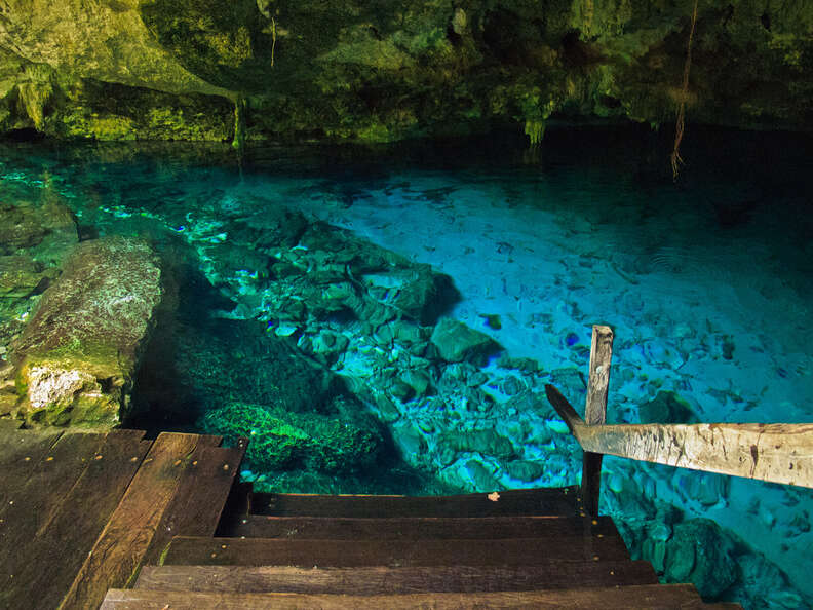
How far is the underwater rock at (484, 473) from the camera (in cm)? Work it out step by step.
Edge pixels: (470, 460), (492, 491)
Real size ≈ 29.1 cm
Size in pixels = sqrt((492 - 470)^2 + (491 - 460)^2) = 38 px
Focal length ≈ 530 px
Depth = focal length * real size / size in pixels = 530 * 29.1 / 38 = 405.9 cm
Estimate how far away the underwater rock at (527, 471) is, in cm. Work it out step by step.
Edge pixels: (506, 471), (544, 471)
Real size ≈ 28.6 cm
Size in pixels = 544 - 506 = 38 px
Depth = focal length * real size / size in pixels = 530 * 28.6 / 38 = 398.9 cm
